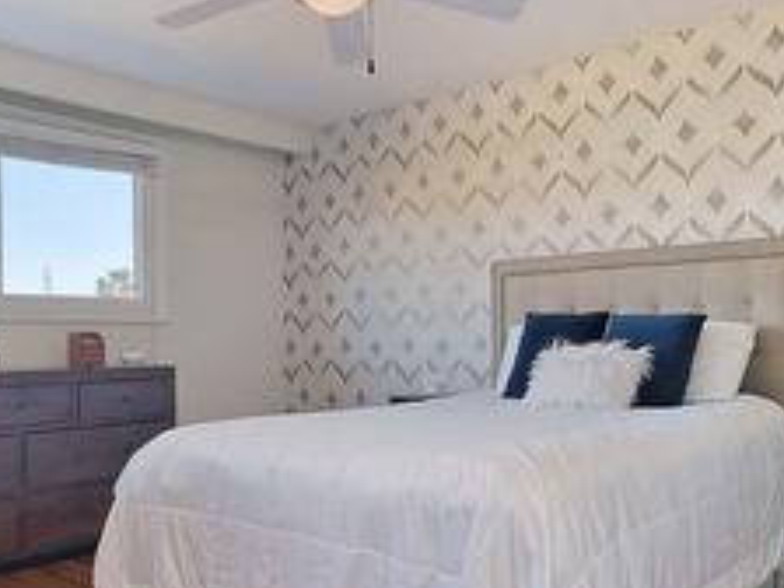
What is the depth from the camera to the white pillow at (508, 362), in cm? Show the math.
Edge pixels: (522, 317), (499, 396)
Real span across the line of sight ≈ 37.0 cm
Apparent span = sqrt((522 - 499)^2 + (396 - 317)^2) = 82 px
Focal length ≈ 820 px
Depth = focal length * real span / apparent span = 820 * 37.0 / 82 = 370.0 cm
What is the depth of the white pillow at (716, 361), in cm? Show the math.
Edge pixels: (730, 319), (712, 402)
Real span across the line of sight ≈ 32.7 cm
Apparent span = sqrt((730 - 712)^2 + (402 - 319)^2) = 85 px
Depth = focal length * real span / apparent span = 820 * 32.7 / 85 = 315.5 cm
